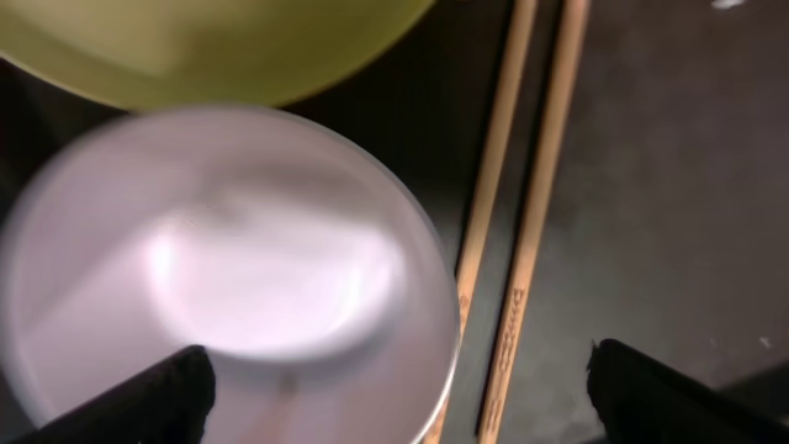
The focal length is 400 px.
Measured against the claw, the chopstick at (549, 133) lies right.
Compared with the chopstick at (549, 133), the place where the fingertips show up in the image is lower.
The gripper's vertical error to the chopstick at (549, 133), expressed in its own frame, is 3.8 cm up.
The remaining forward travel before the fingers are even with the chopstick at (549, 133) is 7.1 cm.
